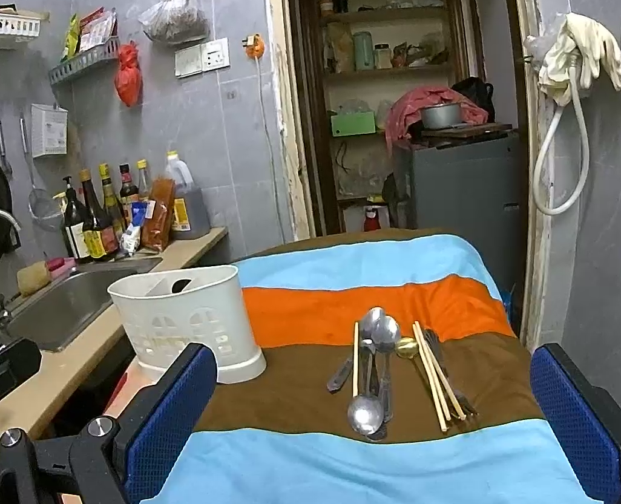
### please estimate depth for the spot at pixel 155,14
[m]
0.82

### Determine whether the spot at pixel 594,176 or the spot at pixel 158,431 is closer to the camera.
spot at pixel 158,431

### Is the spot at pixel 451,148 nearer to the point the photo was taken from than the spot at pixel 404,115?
Yes

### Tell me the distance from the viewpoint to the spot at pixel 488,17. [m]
1.46

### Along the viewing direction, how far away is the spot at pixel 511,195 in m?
1.30

